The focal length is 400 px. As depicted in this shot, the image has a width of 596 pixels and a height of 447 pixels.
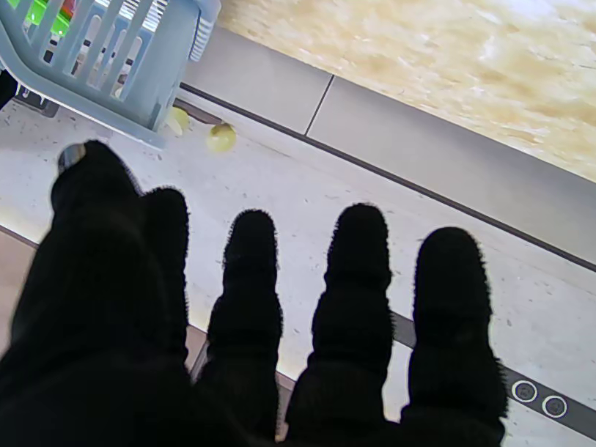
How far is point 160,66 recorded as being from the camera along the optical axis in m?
0.333

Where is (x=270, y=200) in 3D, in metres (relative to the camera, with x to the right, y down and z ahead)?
(-0.043, -0.034, 0.587)

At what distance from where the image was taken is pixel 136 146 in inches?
23.23

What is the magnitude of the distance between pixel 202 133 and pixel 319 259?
25.4 cm

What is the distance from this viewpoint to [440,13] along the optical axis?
333mm

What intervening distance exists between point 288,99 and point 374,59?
0.494 feet

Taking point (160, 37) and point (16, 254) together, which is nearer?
point (160, 37)

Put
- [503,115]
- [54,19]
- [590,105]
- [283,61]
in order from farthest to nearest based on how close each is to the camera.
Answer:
[283,61] → [503,115] → [590,105] → [54,19]

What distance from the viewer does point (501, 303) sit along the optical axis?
0.591m

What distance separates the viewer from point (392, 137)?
58.0cm

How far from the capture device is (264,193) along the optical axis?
0.587 m

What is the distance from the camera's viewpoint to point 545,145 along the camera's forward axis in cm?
50.1

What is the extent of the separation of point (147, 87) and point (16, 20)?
0.106 meters

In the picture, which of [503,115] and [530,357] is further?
[530,357]

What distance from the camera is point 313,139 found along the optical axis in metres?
0.580

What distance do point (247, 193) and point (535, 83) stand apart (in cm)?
36.3

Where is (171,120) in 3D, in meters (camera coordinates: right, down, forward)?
(-0.190, -0.154, 0.581)

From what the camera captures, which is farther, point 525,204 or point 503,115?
point 525,204

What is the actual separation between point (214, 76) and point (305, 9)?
0.206 metres

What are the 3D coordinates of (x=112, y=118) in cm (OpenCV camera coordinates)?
(-15.1, -8.5, 30.9)

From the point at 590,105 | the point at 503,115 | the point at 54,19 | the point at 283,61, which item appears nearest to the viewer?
the point at 54,19

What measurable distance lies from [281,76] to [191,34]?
24.2 cm

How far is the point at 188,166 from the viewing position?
1.929 feet
